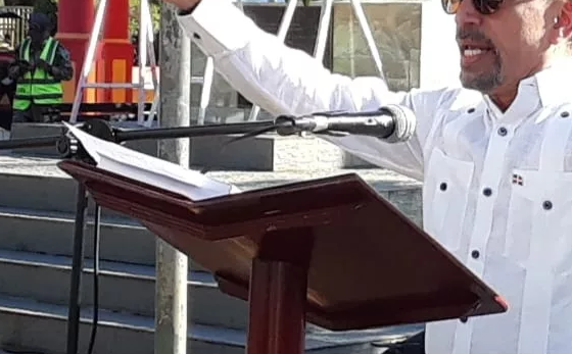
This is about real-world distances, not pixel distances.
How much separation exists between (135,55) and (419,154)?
64.6 feet

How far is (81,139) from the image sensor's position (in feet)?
8.02

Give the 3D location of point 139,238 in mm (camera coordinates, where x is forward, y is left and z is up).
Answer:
(8568, 797, -333)

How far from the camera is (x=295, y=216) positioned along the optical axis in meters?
2.15

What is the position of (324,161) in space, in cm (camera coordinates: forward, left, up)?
(1008, -25, 10)

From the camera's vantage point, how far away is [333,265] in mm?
2343

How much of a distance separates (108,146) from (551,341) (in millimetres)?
848

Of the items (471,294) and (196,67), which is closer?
(471,294)

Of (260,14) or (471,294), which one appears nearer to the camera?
(471,294)

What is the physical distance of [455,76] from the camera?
1123 centimetres

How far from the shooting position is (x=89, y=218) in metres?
7.03

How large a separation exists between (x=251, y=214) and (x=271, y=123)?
1.12 feet

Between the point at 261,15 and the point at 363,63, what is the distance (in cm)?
99

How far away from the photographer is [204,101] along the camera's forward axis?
10349mm

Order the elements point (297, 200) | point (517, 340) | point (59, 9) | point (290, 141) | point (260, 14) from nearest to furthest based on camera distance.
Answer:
point (297, 200), point (517, 340), point (290, 141), point (260, 14), point (59, 9)

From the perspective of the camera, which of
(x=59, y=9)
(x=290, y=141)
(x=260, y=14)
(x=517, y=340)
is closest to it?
(x=517, y=340)

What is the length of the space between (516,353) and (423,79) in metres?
8.48

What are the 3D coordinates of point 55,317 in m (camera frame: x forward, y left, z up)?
(8.15, 1.18, -0.73)

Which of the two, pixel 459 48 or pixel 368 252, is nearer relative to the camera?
pixel 368 252

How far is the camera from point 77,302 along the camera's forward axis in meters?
2.99

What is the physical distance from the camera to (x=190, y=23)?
2.98m

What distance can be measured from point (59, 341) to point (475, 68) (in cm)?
571

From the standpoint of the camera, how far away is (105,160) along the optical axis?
7.80 feet
